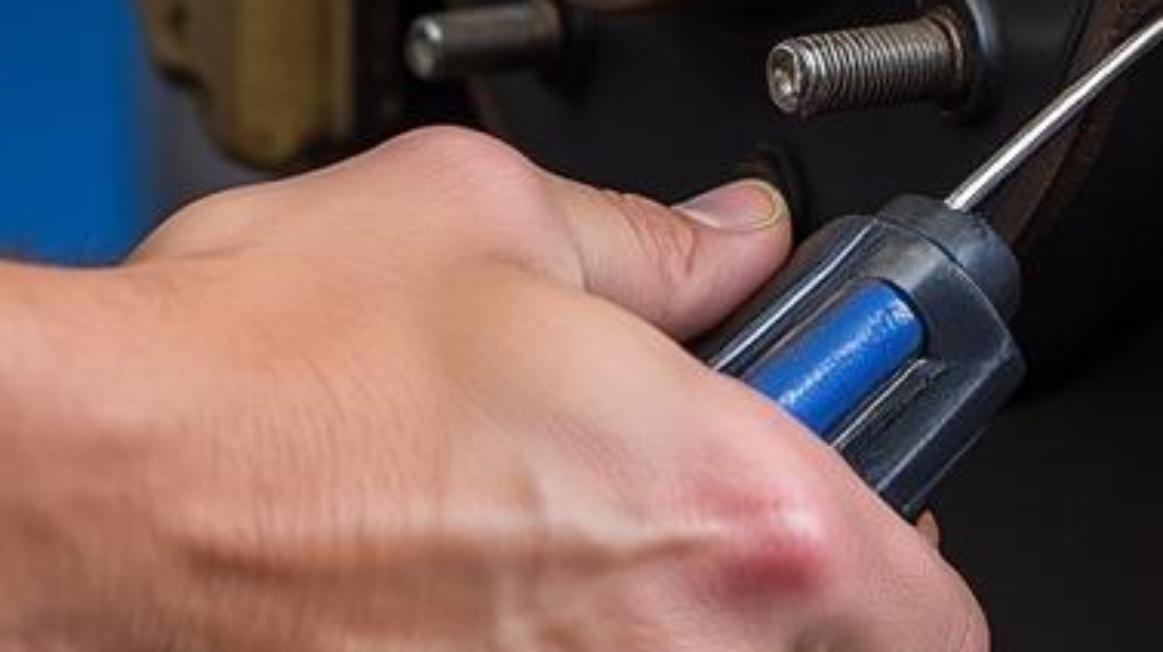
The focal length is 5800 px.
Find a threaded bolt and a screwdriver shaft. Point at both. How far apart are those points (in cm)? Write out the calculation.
Threaded bolt: at (875, 63), depth ≈ 79.6 cm
Screwdriver shaft: at (1121, 69), depth ≈ 78.1 cm
Offset across the image ≈ 3.3 cm
Depth offset = 79.6 − 78.1 = 1.5 cm
Straight-line distance = √(offset across the image² + depth offset²) = √(3.3² + 1.5²) = 3.6 cm
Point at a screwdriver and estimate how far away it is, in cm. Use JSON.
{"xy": [939, 281], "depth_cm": 76.5}
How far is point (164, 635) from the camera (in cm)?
70.1
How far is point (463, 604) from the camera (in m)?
0.712
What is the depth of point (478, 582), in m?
0.711
